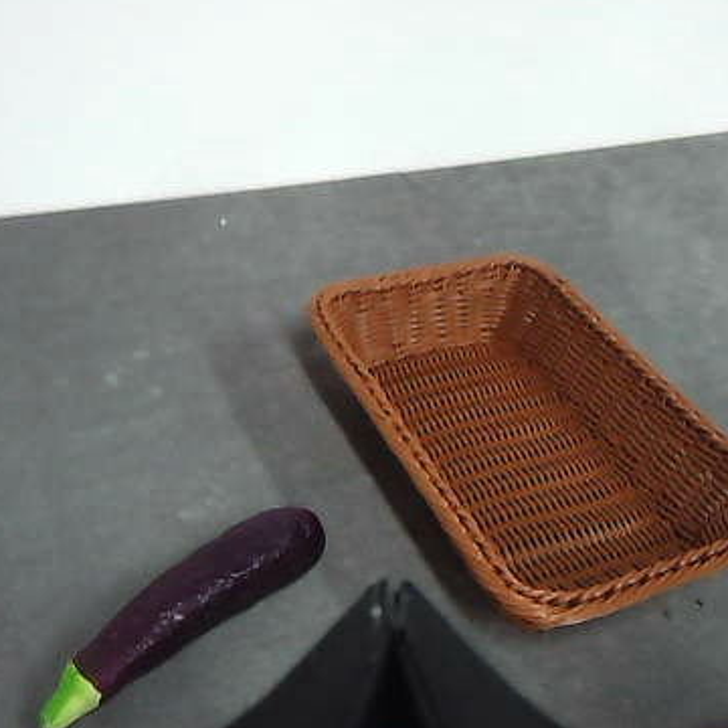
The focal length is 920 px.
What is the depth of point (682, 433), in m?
0.56
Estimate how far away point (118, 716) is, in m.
0.44
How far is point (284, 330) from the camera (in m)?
0.68
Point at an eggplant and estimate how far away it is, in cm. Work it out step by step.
Pixel: (178, 595)
Endpoints: (54, 689), (317, 518)
Apparent size = √((317 - 54)² + (689 - 518)²) = 314 px
True size ≈ 15.5 cm
Distance = focal length · true size / apparent size = 920 · 15.5 / 314 = 45.4 cm
